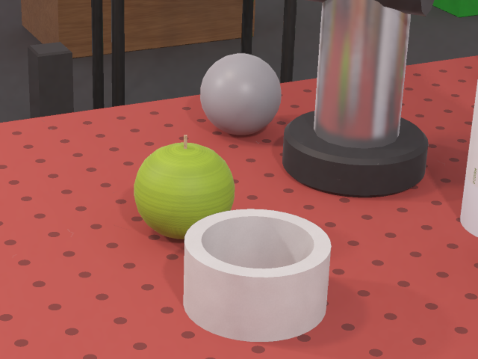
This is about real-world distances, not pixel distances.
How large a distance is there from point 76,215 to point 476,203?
311 millimetres

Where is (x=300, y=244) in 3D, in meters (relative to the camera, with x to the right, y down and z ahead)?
(0.043, 0.045, 0.812)

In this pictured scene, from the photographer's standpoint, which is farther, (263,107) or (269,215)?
(263,107)

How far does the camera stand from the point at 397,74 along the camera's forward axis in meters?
0.960

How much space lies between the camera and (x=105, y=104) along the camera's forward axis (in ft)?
10.155

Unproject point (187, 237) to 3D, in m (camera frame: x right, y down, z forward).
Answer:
(-0.034, 0.039, 0.787)

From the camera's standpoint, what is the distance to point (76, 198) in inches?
37.27

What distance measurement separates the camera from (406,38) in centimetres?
95.8

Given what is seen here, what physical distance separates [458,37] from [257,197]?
2.917 m

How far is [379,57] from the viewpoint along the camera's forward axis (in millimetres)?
942

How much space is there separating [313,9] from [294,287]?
3.302 meters

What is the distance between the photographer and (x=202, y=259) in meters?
0.759

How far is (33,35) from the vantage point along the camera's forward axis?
359.0cm

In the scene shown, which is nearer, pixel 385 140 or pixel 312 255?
pixel 312 255

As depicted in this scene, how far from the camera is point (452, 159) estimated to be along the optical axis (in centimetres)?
104.8

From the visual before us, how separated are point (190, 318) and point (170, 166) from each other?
0.125 meters

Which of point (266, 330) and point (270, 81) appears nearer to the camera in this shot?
point (266, 330)
